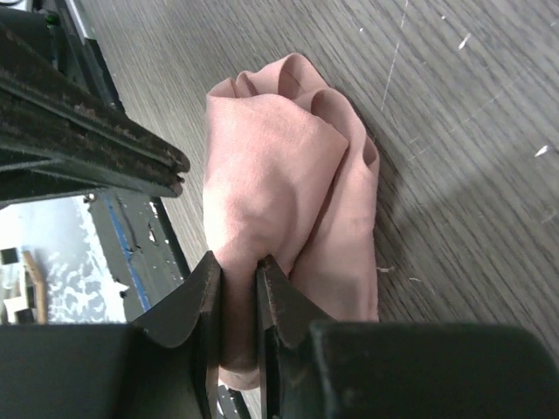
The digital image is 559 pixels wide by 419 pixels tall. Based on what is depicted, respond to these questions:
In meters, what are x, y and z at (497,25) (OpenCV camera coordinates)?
(0.054, -0.046, 0.099)

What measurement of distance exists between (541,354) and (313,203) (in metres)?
0.093

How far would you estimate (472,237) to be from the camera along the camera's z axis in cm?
11.0

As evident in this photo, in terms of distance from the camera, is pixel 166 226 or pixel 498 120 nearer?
pixel 498 120

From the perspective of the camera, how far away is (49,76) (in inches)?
3.81

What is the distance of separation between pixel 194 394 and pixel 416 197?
0.087m

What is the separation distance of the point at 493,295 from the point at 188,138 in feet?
0.518

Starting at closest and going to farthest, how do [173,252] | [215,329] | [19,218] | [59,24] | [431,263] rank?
1. [215,329]
2. [431,263]
3. [173,252]
4. [59,24]
5. [19,218]

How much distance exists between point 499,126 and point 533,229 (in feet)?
0.090

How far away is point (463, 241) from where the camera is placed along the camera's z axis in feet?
0.367

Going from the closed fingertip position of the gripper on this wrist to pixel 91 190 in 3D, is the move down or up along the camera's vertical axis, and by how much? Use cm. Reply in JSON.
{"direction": "up", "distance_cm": 2.7}

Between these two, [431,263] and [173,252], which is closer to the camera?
[431,263]

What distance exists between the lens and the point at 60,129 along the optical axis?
9.9cm

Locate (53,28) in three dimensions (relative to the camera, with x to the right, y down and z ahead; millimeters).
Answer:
(-188, -151, 298)

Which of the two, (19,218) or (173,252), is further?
(19,218)

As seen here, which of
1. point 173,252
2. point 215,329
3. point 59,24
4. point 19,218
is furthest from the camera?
point 19,218

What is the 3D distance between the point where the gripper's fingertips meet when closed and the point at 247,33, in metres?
0.096

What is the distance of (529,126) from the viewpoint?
98 mm

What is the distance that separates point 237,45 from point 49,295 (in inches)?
18.32

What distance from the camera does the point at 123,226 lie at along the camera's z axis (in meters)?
0.280

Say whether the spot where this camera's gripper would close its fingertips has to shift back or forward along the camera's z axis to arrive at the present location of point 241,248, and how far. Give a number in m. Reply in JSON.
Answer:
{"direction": "back", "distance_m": 0.028}

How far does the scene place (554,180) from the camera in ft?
0.314

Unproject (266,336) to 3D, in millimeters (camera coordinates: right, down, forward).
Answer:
(-3, 25, 73)

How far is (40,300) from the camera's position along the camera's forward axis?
19.31 inches

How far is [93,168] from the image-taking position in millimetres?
108

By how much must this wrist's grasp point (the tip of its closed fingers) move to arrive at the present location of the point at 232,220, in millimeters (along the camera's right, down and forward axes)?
(1, -16, -28)

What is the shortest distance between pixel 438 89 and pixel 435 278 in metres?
0.055
